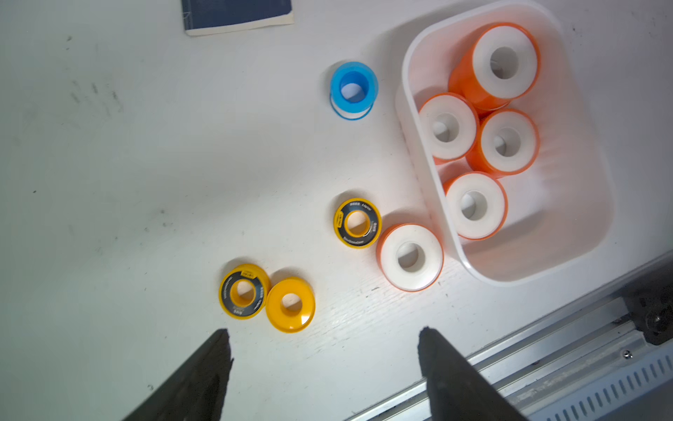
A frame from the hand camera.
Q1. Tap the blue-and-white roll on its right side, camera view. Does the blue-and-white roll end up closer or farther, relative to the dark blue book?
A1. closer

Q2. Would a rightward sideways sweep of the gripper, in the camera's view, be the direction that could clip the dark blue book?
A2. no

